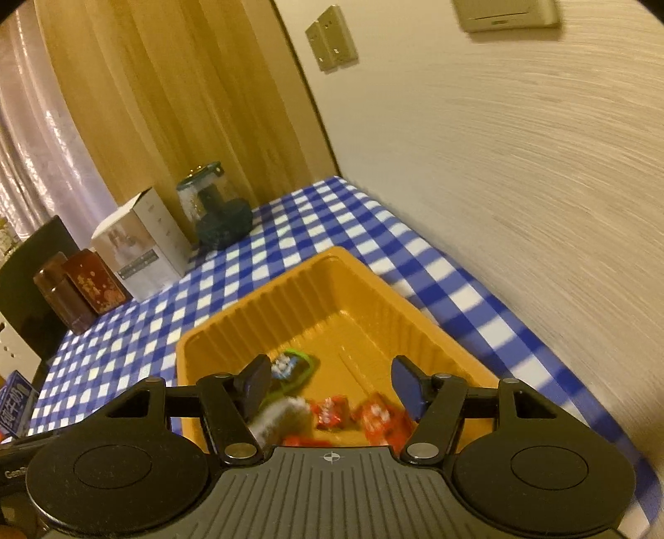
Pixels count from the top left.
Which is at less depth: point column 314, row 92 or point column 147, row 387? -> point column 147, row 387
Along the viewing direction, how far away is point column 400, row 436? Measure in centimetres. Roughly is fine. -> 20
I want to know how far point column 381, row 128 is from the camera. Measure in centimetres. Roughly is fine. -> 37
point column 269, row 410 vs point column 224, row 93, which is further away -> point column 224, row 93
